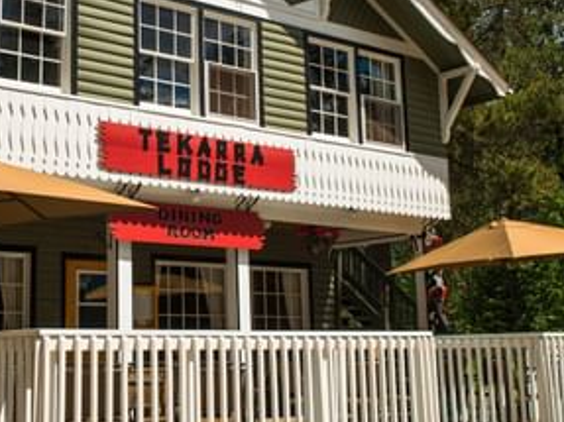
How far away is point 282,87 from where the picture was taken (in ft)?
46.7

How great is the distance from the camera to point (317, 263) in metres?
17.1

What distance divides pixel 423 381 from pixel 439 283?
7.15 metres

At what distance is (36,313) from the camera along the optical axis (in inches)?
515

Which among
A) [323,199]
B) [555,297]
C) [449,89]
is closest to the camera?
[323,199]

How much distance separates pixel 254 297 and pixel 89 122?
538cm

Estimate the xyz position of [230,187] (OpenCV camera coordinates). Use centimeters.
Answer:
(-66, -31, 1314)

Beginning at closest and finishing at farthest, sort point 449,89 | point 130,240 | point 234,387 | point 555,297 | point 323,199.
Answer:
point 234,387 → point 130,240 → point 323,199 → point 449,89 → point 555,297

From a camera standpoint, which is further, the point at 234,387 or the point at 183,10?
the point at 183,10

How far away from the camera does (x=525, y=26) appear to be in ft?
94.9

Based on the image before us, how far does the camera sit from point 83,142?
11.7 metres

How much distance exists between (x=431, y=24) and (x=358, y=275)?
5.08 m

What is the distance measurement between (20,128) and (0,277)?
256cm

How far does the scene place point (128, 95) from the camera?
12397 millimetres

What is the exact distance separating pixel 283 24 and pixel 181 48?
1895 mm

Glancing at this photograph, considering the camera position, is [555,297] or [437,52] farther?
[555,297]

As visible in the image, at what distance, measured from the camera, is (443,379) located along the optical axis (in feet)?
37.2

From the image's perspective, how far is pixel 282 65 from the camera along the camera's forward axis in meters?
14.3

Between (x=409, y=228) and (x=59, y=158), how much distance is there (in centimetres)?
642

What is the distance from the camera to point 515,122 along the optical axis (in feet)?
81.7

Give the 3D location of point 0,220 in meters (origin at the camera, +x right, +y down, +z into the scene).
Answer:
(-2.59, 0.09, 9.22)

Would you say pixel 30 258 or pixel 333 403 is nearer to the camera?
pixel 333 403

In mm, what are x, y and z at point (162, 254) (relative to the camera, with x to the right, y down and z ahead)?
(-1776, 639, 14978)
